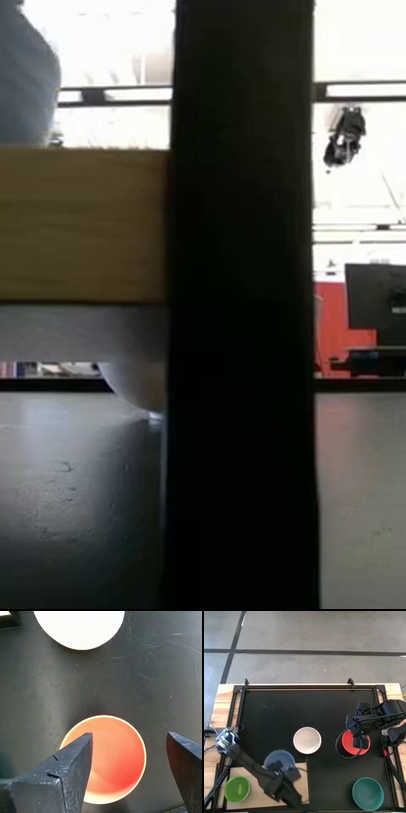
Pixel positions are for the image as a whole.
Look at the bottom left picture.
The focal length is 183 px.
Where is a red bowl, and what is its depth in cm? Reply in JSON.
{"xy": [104, 759], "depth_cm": 36.3}
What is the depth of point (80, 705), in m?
0.37
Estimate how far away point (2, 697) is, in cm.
34.2
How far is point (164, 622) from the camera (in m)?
0.40
